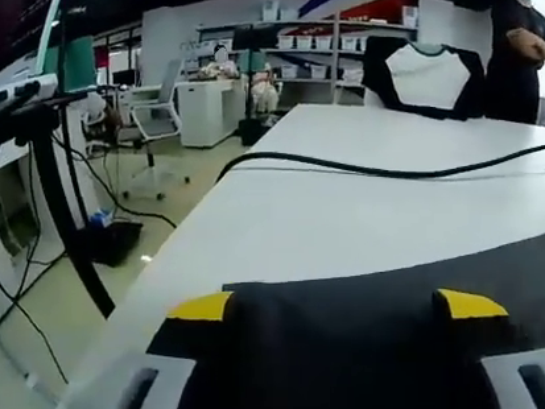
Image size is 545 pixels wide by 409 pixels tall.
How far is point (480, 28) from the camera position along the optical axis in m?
3.152

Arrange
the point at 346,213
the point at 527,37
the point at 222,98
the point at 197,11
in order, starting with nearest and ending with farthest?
the point at 346,213 < the point at 527,37 < the point at 222,98 < the point at 197,11

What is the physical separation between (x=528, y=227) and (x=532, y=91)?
1.543 meters

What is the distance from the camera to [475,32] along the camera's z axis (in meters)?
3.230

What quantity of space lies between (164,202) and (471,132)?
188.5 cm

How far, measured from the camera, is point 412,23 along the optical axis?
3.513 metres

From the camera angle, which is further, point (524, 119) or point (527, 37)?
point (524, 119)

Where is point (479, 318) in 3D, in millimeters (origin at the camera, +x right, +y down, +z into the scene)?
(68, 43, 71)

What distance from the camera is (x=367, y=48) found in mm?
779

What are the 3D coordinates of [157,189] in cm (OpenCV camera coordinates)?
(-93.5, -9.6, 210.6)

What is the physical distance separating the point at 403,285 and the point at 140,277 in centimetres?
14.6

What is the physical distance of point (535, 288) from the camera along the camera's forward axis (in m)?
0.097

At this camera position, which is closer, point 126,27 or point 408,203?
point 408,203

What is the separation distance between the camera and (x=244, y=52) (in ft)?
10.491

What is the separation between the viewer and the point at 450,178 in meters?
0.251

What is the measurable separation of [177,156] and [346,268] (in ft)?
9.868

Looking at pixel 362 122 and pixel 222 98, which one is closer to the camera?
pixel 362 122

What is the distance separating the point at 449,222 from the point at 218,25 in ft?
18.653

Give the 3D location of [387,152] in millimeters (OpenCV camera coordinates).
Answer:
(150, -68, 338)

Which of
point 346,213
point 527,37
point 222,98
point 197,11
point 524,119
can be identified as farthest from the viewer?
point 197,11

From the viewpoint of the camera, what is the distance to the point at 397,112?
68.3 centimetres

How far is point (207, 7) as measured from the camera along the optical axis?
14.501 ft

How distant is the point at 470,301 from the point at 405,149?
12.40 inches
